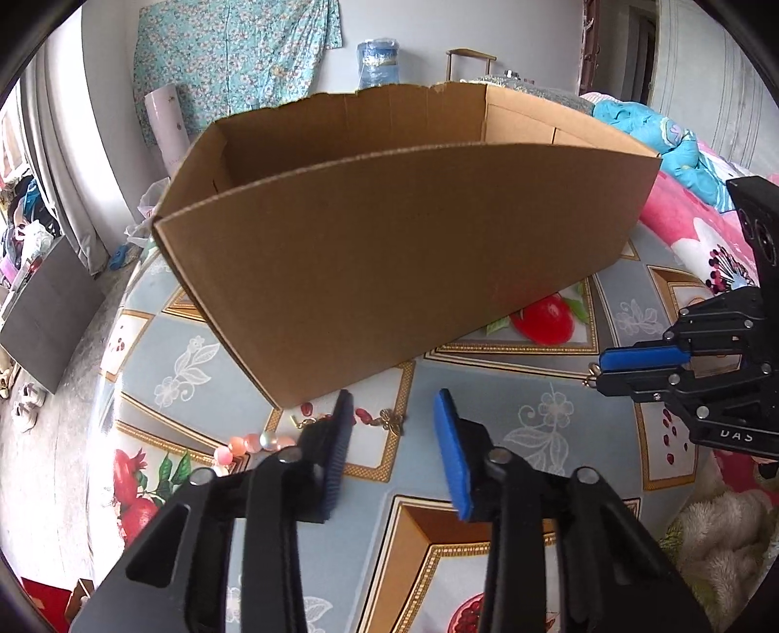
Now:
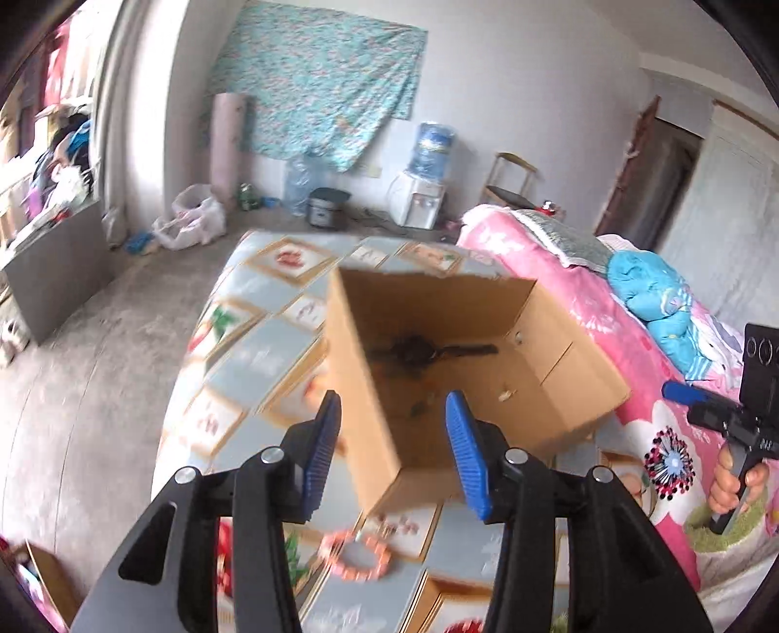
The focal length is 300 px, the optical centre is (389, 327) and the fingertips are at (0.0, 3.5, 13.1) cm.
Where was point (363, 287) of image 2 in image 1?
[254, 131]
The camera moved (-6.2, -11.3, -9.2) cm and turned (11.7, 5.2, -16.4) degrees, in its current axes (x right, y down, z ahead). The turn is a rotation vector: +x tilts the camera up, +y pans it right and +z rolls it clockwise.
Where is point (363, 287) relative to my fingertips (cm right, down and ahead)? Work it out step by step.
In image 1: (254, 131)
Lens distortion: too large to triangulate
Depth by eye ≈ 31.2 cm
Right of the camera ≈ -2.8 cm
Down from the camera ≈ -4.3 cm
From the fingertips = (right, down, depth) - fingertips = (-2.8, -4.3, 31.2) - (0.0, 3.5, 13.1) = (-2.8, -7.8, 18.1) cm
Between the fingers? no
